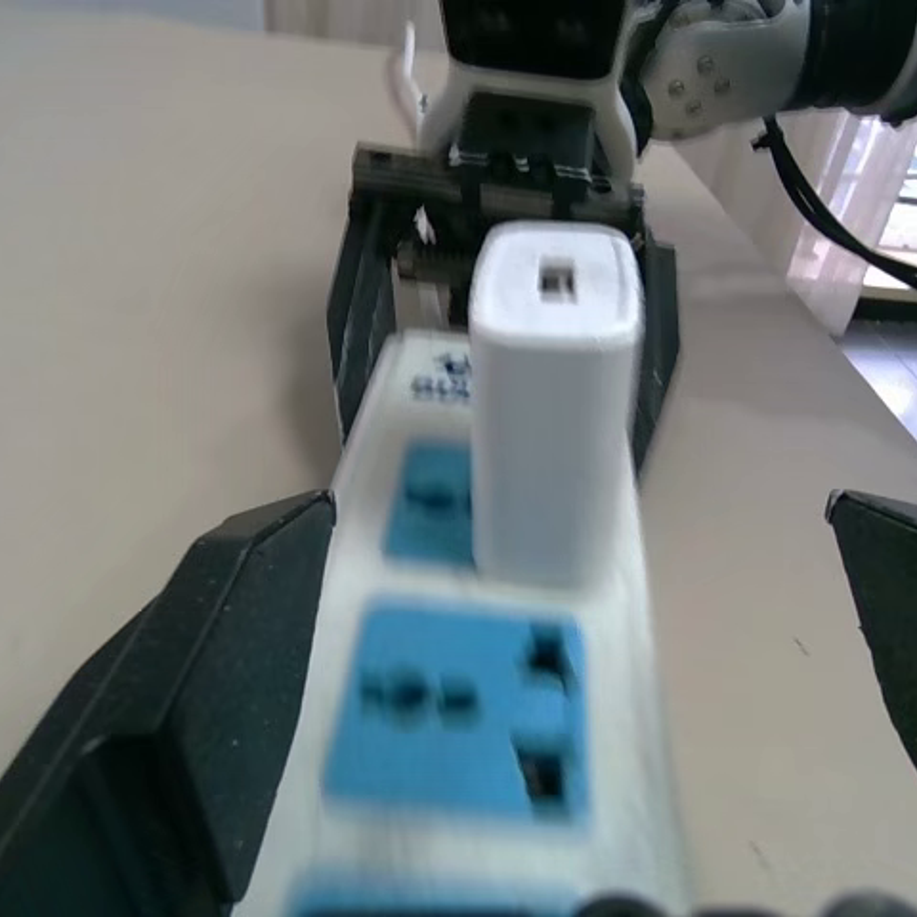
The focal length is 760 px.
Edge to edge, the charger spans 24 mm.
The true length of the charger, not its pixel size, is 61 mm.
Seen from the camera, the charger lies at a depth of 107 mm.
